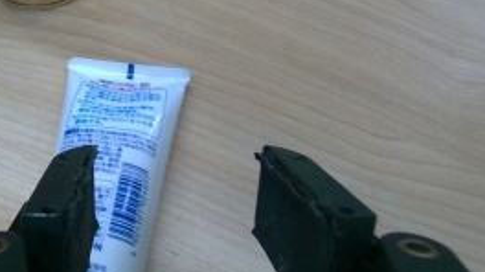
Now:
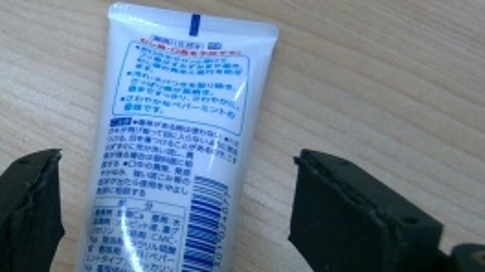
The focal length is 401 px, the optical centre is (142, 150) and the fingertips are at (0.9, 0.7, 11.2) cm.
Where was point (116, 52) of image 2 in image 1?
[71, 88]
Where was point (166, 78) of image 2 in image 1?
[106, 104]
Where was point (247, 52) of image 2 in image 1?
[166, 87]
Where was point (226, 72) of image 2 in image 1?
[150, 99]
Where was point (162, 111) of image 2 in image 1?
[102, 123]
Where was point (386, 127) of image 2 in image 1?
[273, 138]
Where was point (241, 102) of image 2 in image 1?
[159, 117]
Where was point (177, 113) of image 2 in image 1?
[112, 124]
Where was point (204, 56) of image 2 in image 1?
[136, 90]
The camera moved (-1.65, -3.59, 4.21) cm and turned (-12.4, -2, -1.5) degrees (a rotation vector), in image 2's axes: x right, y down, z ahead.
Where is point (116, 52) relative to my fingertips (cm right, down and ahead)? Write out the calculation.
Same point in image 1: (71, 88)
Lens distortion: small
Without the rotation = (71, 88) rotated by (12.4, 2, 1.5) degrees = (84, -7)
Shift in y = -7 - 52 = -59 px
Pixels from centre = -7 - 150 = -157 px
Depth = (focal length × move down - pixels from centre × move ahead) / shift = (401 × (-3.59) - (-157) × 4.21) / (-59) = (-1439.59 - (-660.97)) / (-59) = -778.62 / (-59) = 13.2 cm
Right of the camera = (x - centre x) × depth / focal length = (116 - 142) × 13.2 / 401 = -0.9 cm
Down from the camera = (y - centre y) × depth / focal length = (52 - 150) × 13.2 / 401 = -3.2 cm
Offset = (right, down, depth) - fingertips = (-0.9, -3.2, 13.2) - (0.9, 0.7, 11.2) = (-1.8, -3.9, 2.0) cm
Is that point where the fingertips would close? no
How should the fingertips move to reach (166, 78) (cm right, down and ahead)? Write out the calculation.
Same point in image 1: (106, 104)
Lens distortion: small
Without the rotation = (106, 104) rotated by (12.4, 2, 1.5) degrees = (121, 12)
Shift in y = 12 - 78 = -66 px
Pixels from centre = 12 - 150 = -138 px
Depth = (focal length × move down - pixels from centre × move ahead) / shift = (401 × (-3.59) - (-138) × 4.21) / (-66) = (-1439.59 - (-580.98)) / (-66) = -858.61 / (-66) = 13.0 cm
Right of the camera = (x - centre x) × depth / focal length = (166 - 142) × 13.0 / 401 = 0.8 cm
Down from the camera = (y - centre y) × depth / focal length = (78 - 150) × 13.0 / 401 = -2.3 cm
Offset = (right, down, depth) - fingertips = (0.8, -2.3, 13.0) - (0.9, 0.7, 11.2) = (-0.1, -3.0, 1.8) cm
Is that point where the fingertips would close? no
